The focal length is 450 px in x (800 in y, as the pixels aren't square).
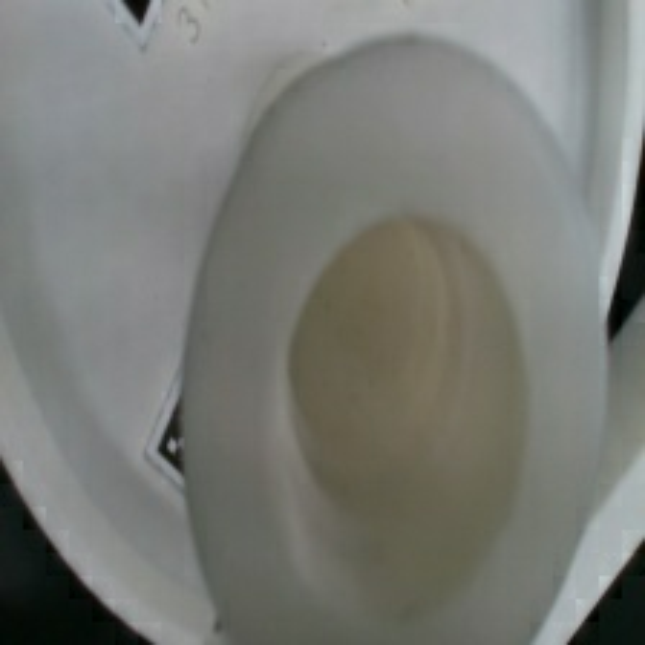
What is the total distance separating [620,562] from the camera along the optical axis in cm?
16.4

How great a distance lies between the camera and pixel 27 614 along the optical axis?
6.55 inches

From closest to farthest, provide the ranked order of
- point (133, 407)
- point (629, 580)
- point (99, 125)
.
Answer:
point (99, 125) < point (133, 407) < point (629, 580)

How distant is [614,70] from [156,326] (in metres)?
0.16

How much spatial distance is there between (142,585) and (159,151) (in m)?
0.09

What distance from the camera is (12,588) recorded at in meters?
0.16

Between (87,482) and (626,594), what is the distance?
0.22 metres

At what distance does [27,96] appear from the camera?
0.13 meters

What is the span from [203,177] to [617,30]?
133 mm

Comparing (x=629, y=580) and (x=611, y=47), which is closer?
(x=611, y=47)

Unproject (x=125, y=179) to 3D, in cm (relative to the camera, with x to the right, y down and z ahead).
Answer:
(-6.1, -2.3, 13.9)

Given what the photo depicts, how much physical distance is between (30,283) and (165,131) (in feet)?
0.16

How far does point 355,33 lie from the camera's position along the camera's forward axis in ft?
0.45

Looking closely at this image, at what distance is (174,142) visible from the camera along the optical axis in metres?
0.14

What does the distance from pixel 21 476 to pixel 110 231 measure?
5.1cm

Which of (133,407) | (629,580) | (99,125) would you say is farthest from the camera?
(629,580)

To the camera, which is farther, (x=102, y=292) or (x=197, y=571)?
(x=197, y=571)

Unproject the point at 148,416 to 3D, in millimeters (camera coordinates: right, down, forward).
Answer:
(-61, 19, 156)

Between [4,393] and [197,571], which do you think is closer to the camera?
[4,393]

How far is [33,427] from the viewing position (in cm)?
14.4

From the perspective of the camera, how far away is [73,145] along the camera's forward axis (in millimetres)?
134

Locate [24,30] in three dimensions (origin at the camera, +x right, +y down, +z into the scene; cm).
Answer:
(-8.4, -4.5, 12.6)

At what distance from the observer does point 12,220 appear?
0.13m
